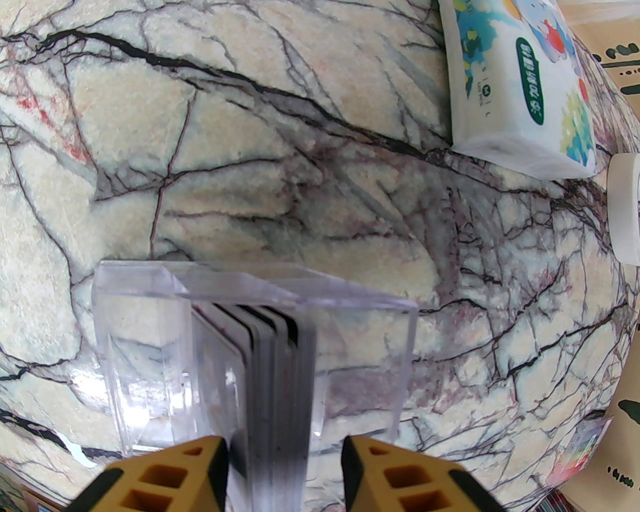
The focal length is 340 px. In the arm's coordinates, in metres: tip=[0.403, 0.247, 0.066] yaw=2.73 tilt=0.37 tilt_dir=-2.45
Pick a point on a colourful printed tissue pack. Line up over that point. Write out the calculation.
Colourful printed tissue pack: at (521, 114)
Going straight down, the gripper lands at: (297, 425)
Offset right in the image: about 0.100 m
Offset up in the image: about 0.105 m
Image right, in the arm's axes = (cos(yaw), sin(yaw)) = (cos(2.73), sin(2.73)) = (-0.916, 0.400)
Image up, in the arm's axes = (-sin(yaw), cos(yaw)) = (-0.400, -0.916)
Move = offset right * image right + offset up * image up = 0.100 * (-0.916, 0.400) + 0.105 * (-0.400, -0.916) = (-0.134, -0.056) m
Target = tip + move = (0.403, 0.247) + (-0.134, -0.056) = (0.269, 0.191) m
Distance to move = sqrt((-0.134)^2 + (-0.056)^2) = 0.145 m
Lined up before moving (within 0.02 m)? 0.145 >= 0.02, so no
